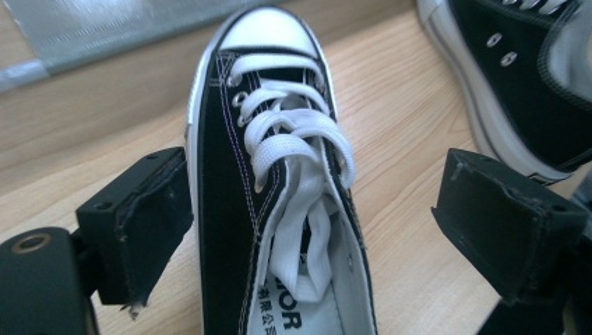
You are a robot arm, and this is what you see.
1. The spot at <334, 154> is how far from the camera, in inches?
4.9
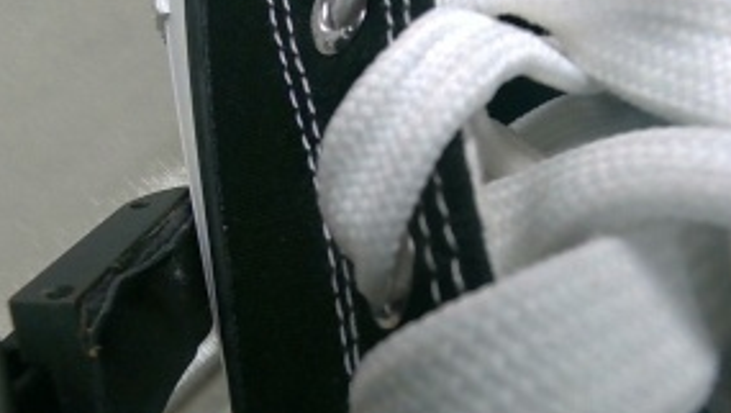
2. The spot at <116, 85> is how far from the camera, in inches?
14.8
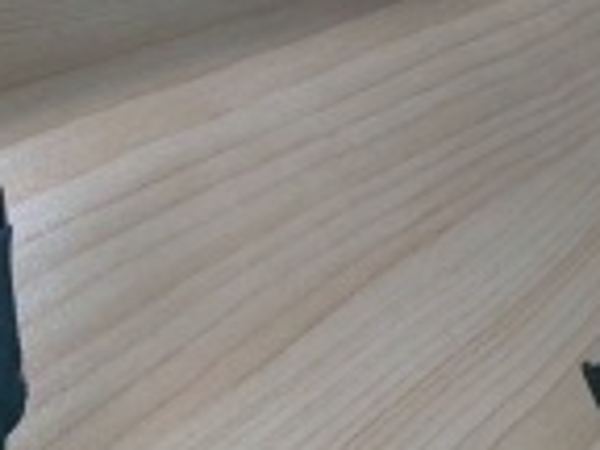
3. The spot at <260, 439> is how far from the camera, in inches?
7.0
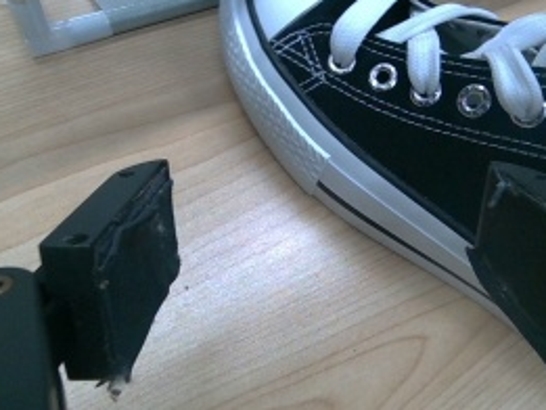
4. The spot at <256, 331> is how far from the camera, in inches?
6.0
